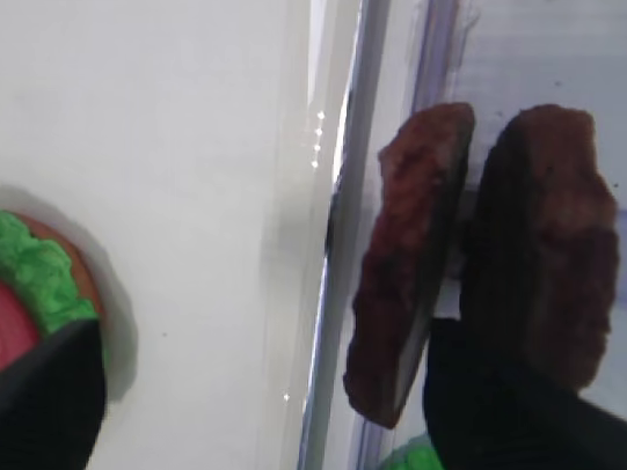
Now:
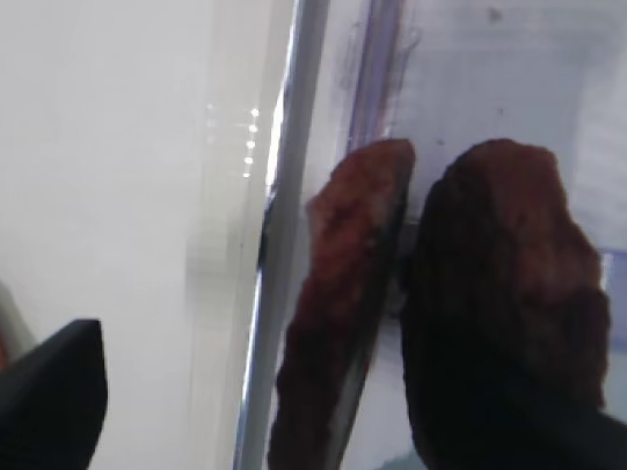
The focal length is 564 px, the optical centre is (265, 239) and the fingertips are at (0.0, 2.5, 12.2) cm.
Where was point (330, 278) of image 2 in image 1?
[401, 212]
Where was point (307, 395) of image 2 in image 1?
[381, 313]
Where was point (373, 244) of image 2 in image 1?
[439, 183]
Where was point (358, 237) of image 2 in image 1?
[426, 177]
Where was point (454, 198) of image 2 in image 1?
[505, 160]
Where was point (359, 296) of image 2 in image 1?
[427, 228]
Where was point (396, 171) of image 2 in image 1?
[458, 129]
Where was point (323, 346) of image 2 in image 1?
[395, 270]
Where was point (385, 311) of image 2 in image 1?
[446, 273]
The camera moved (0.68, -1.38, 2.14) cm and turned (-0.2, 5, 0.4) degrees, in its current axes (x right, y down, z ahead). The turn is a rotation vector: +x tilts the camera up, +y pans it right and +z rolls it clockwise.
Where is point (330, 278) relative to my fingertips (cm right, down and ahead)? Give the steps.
Match in image 1: (401, 212)
Lens distortion: small
Corrected for the turn = (401, 212) rotated by (0.2, -5, -0.4) degrees = (350, 210)
Shift in y = 210 - 278 = -68 px
Pixels from centre = 210 - 239 = -29 px
Depth = (focal length * move down - pixels from centre * move ahead) / shift = (564 * (-1.38) - (-29) * 2.14) / (-68) = (-778.32 - (-62.06)) / (-68) = -716.26 / (-68) = 10.5 cm
Right of the camera = (x - centre x) * depth / focal length = (330 - 265) * 10.5 / 564 = 1.2 cm
Down from the camera = (y - centre y) * depth / focal length = (278 - 239) * 10.5 / 564 = 0.7 cm
Offset = (right, down, depth) - fingertips = (1.2, 0.7, 10.5) - (0.0, 2.5, 12.2) = (1.2, -1.8, -1.7) cm
If I closed now, would that point be between the fingertips? no
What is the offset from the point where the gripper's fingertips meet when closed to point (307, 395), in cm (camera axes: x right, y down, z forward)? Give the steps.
Match in image 1: (381, 313)
Lens distortion: small
Corrected for the turn = (381, 313) rotated by (0.2, -5, -0.4) degrees = (331, 309)
Shift in y = 309 - 395 = -86 px
Pixels from centre = 309 - 239 = 70 px
Depth = (focal length * move down - pixels from centre * move ahead) / shift = (564 * (-1.38) - 70 * 2.14) / (-86) = (-778.32 - 149.8) / (-86) = -928.12 / (-86) = 10.8 cm
Right of the camera = (x - centre x) * depth / focal length = (307 - 265) * 10.8 / 564 = 0.8 cm
Down from the camera = (y - centre y) * depth / focal length = (395 - 239) * 10.8 / 564 = 3.0 cm
Offset = (right, down, depth) - fingertips = (0.8, 3.0, 10.8) - (0.0, 2.5, 12.2) = (0.8, 0.5, -1.4) cm
If I closed now, would that point be between the fingertips? yes
